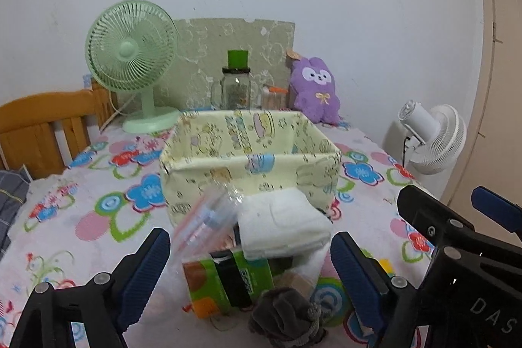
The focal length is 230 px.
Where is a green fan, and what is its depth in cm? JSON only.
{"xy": [131, 45], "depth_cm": 38.4}
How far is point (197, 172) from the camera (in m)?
0.224
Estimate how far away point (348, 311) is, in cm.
17.9
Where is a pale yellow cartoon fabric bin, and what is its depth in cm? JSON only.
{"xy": [291, 160], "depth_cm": 23.4}
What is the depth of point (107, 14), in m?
0.343
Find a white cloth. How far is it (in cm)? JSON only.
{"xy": [279, 224], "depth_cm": 18.4}
